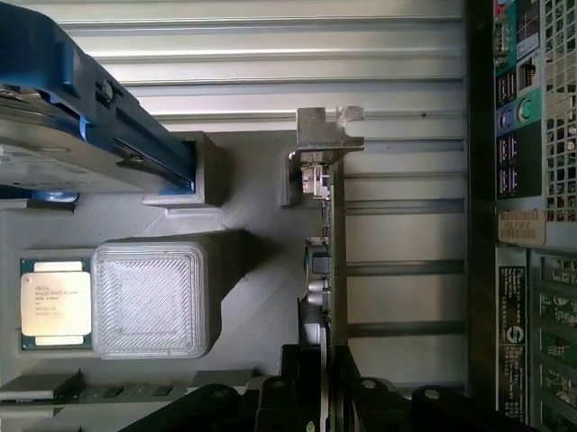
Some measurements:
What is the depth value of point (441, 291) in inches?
8.8
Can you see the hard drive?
yes
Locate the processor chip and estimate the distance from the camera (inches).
(54, 301), 8.0 inches
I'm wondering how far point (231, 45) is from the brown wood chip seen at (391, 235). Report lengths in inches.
not visible
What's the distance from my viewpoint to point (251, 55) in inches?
8.9
